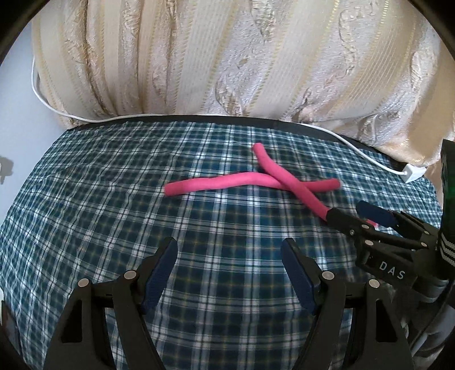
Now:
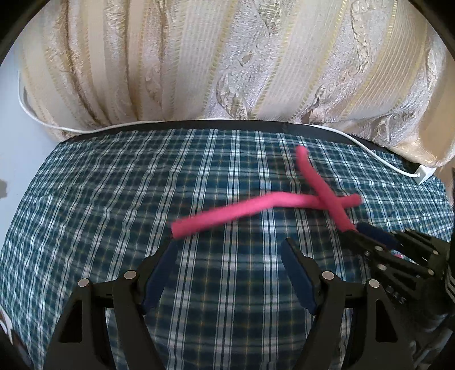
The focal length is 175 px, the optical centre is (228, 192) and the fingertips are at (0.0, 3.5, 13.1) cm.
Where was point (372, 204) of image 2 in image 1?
[353, 192]
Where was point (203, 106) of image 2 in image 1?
[203, 103]
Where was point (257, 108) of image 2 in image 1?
[251, 107]
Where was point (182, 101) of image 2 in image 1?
[185, 98]
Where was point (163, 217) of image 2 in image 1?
[162, 190]
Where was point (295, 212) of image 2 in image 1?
[277, 192]
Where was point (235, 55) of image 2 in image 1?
[233, 59]
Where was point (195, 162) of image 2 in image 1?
[193, 149]
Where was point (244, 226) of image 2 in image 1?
[232, 200]
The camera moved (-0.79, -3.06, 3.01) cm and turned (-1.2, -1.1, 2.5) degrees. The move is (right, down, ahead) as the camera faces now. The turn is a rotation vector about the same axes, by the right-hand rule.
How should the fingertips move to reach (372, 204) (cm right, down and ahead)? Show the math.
In image 1: (353, 192)
Lens distortion: too large to triangulate
Depth by eye: about 19.3 cm
Right of the camera: about 21.2 cm
Down from the camera: about 1.7 cm
From the fingertips = (right, down, depth) - fingertips = (21.2, 1.7, 19.3) - (0.0, 3.5, 13.1) = (21.2, -1.8, 6.2) cm
Would closing now pinch that exact spot? no
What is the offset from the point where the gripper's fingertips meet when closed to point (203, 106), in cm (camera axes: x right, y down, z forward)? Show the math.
In image 1: (203, 103)
Lens distortion: too large to triangulate
Depth by eye: about 29.1 cm
Right of the camera: about -4.5 cm
Down from the camera: about -15.7 cm
From the fingertips = (right, down, depth) - fingertips = (-4.5, -15.7, 29.1) - (0.0, 3.5, 13.1) = (-4.5, -19.2, 16.0) cm
Would closing now pinch that exact spot? no
